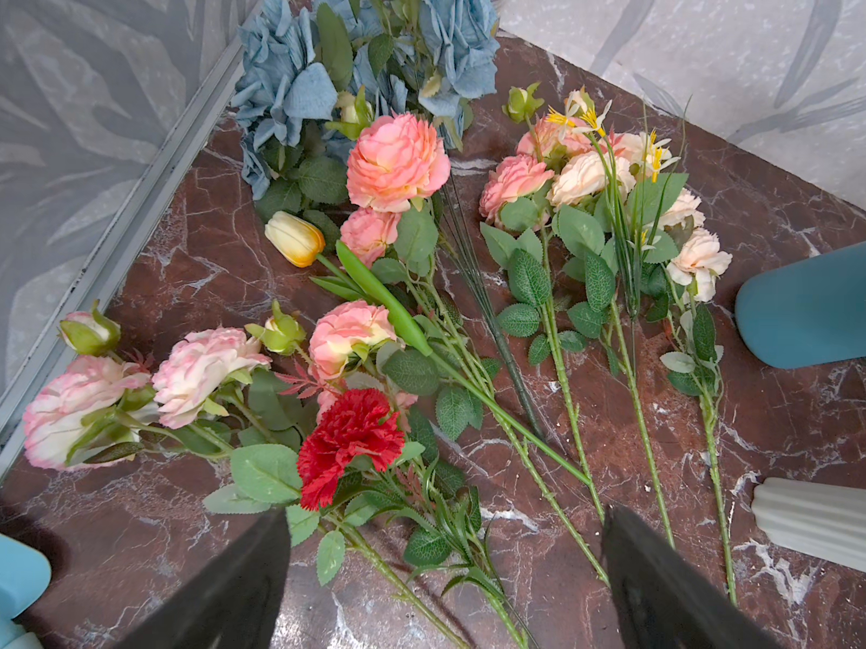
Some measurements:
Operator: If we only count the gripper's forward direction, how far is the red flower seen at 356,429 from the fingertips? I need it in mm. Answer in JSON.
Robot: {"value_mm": 99}
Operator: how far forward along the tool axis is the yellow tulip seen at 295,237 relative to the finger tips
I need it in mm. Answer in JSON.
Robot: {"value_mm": 216}
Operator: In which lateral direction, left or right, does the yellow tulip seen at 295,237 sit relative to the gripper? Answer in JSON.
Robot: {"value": "left"}
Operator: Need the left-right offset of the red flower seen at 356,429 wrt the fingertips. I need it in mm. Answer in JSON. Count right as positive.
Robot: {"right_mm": -51}
